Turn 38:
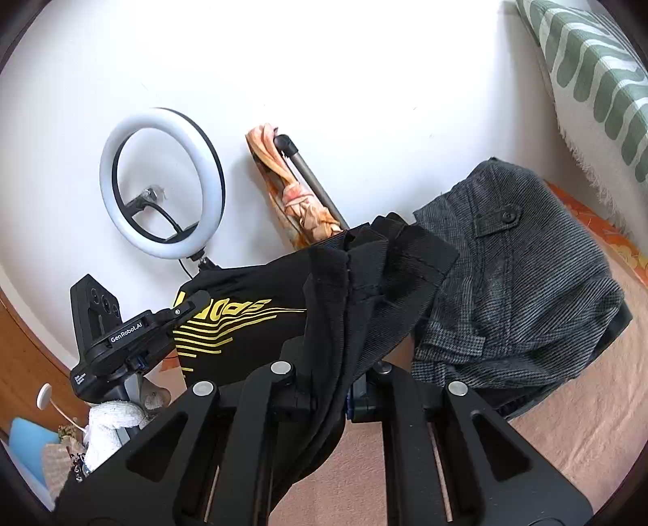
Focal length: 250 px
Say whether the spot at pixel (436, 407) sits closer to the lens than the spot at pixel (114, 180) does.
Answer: Yes.
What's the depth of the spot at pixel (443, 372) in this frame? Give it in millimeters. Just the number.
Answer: 174
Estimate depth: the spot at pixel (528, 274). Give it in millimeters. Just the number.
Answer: 155
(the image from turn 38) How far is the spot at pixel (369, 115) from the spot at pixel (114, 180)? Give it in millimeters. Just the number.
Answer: 451
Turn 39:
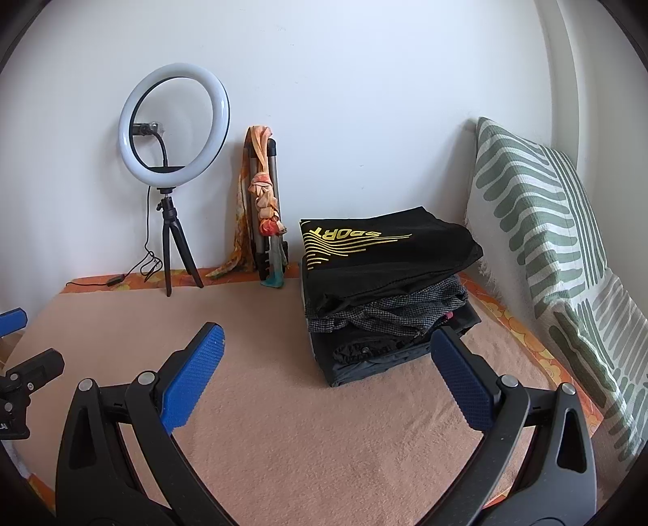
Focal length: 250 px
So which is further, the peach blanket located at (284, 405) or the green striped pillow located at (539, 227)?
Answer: green striped pillow
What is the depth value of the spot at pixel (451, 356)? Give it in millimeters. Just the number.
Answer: 87
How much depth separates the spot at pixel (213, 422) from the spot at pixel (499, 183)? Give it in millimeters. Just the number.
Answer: 252
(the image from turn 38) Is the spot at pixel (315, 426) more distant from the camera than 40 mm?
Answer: Yes.
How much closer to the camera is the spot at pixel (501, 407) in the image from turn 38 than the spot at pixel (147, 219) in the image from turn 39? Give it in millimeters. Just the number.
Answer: 330
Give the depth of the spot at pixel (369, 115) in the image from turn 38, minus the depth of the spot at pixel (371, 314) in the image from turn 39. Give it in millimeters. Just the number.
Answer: 53
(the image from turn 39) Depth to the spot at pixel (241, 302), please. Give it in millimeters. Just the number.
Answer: 475
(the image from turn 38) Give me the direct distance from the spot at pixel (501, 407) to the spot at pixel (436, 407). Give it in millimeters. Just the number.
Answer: 176
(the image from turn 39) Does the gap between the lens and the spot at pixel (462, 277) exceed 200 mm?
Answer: Yes.
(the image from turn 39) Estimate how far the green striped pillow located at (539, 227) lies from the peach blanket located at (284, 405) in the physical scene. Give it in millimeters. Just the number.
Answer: 612
